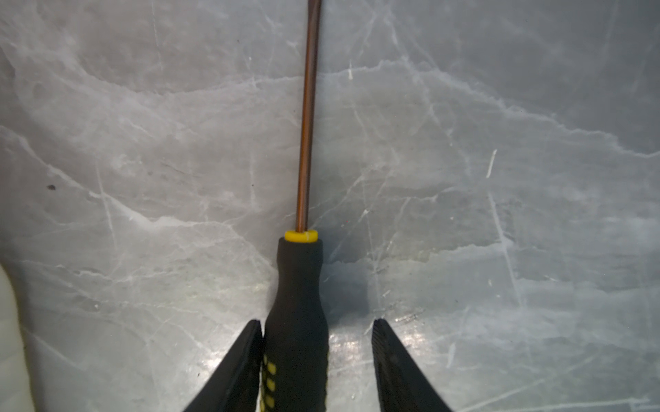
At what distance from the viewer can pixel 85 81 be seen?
0.102 metres

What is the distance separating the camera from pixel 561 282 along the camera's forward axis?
104 mm

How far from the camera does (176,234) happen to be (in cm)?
10.6

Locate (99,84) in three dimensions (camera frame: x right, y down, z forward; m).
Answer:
(-0.099, -0.048, 0.102)

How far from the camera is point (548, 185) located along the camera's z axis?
0.101 m

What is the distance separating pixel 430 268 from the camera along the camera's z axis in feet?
0.343

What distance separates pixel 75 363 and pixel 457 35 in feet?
0.737

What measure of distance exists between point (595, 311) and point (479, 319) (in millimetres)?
52

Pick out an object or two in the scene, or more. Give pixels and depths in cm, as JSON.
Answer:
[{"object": "screwdriver", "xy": [298, 292], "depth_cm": 8.9}]

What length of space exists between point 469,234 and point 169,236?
0.444ft

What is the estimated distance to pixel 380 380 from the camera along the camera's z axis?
8.5 centimetres

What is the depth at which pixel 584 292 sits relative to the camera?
10.4cm

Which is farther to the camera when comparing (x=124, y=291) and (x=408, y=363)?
(x=124, y=291)

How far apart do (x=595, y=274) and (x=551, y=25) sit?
103mm

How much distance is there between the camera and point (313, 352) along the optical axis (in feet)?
0.284

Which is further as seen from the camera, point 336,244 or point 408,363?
point 336,244

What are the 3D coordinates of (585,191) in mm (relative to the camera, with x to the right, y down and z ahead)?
(114, -4, 100)
